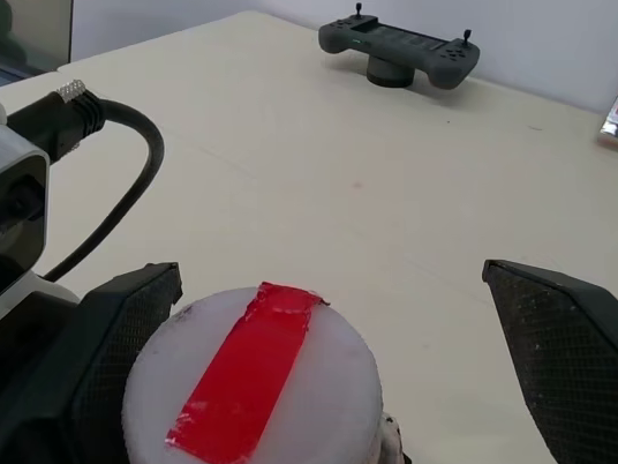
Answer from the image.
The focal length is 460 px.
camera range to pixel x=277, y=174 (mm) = 437
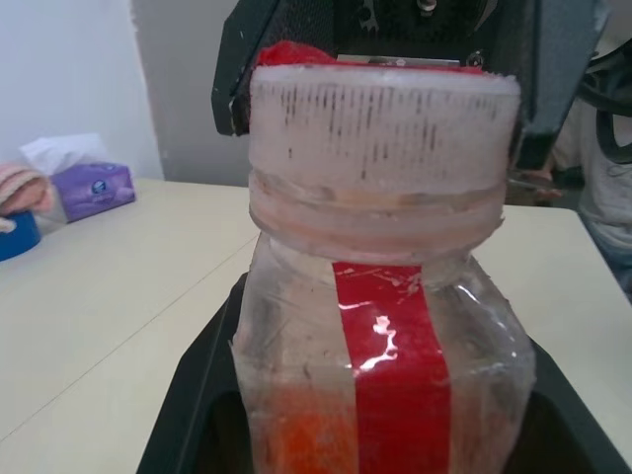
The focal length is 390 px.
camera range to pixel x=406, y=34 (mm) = 98
